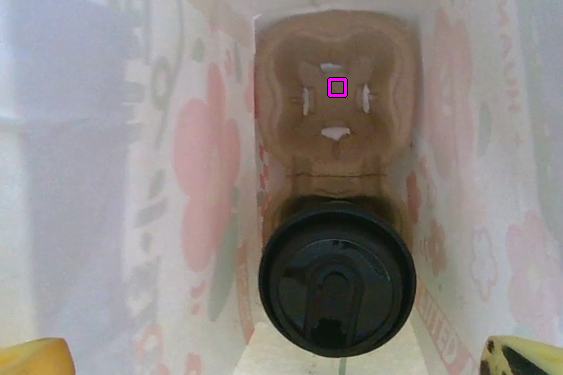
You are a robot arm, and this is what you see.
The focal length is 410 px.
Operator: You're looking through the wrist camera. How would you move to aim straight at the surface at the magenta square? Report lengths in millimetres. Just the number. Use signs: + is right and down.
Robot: (48, -15)
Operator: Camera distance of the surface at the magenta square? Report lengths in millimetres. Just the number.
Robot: 303
